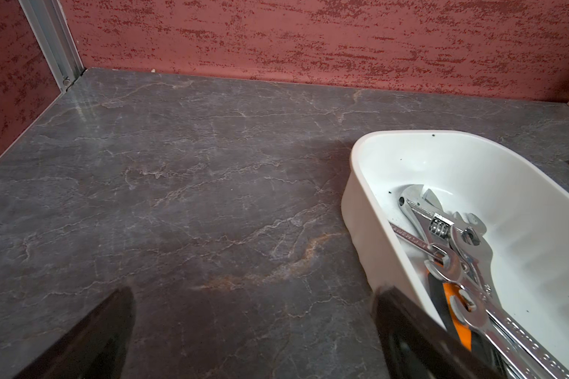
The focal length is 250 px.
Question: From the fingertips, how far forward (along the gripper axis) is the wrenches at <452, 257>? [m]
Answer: approx. 0.082 m

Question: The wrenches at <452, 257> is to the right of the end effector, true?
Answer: yes

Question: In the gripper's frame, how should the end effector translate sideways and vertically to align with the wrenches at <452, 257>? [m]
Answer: right: 0.159 m / down: 0.070 m

